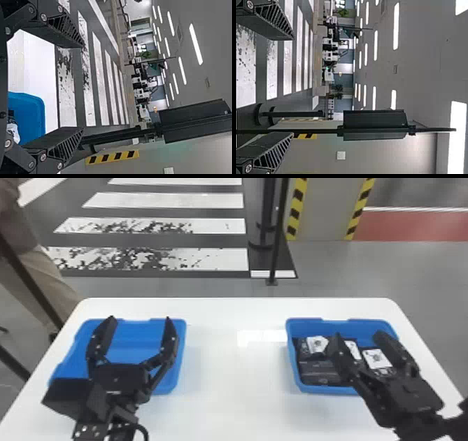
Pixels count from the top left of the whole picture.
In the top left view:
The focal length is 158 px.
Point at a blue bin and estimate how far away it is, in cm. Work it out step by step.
Position in the image: (26, 115)
Edges: (15, 118), (44, 109)
Size in the image = √((44 − 15)² + (118 − 109)²) = 30 px
True size ≈ 7.5 cm
Distance = focal length × true size / size in the image = 158 × 7.5 / 30 = 39.5 cm
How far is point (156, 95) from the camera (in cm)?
1304.9
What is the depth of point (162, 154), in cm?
218.1
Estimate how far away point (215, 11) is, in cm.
325.9
